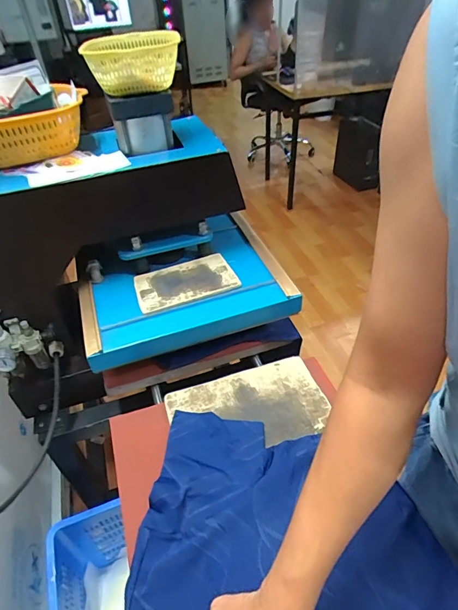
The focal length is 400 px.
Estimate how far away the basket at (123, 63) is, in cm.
69.7
